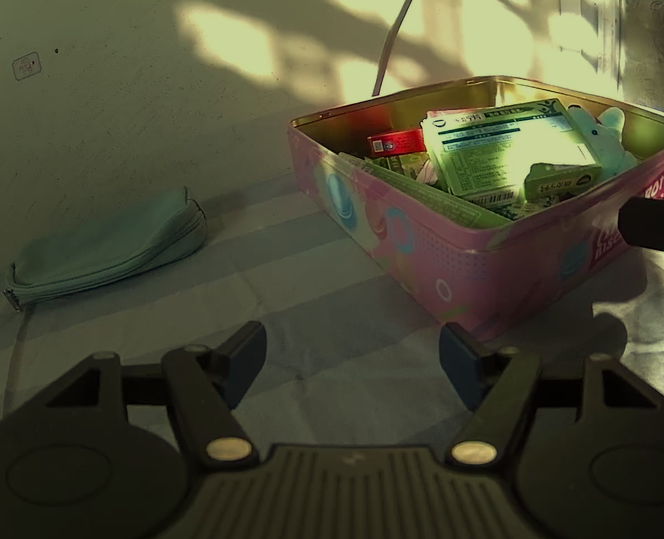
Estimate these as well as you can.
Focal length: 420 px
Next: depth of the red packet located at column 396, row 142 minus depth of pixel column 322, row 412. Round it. Around 21 centimetres
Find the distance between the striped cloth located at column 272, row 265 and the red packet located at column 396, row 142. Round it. Around 20 centimetres
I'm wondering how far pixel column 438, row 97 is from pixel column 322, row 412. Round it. Around 41 centimetres
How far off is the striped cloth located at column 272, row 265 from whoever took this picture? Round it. Around 32 centimetres
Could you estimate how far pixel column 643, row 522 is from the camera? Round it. Around 4 centimetres
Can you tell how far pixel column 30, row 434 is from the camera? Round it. Around 6 centimetres
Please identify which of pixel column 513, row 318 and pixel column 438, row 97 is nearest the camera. Pixel column 513, row 318
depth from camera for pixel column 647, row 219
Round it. Around 12 centimetres
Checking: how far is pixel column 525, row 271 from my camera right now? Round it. Around 20 centimetres
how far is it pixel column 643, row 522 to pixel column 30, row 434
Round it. Around 10 centimetres
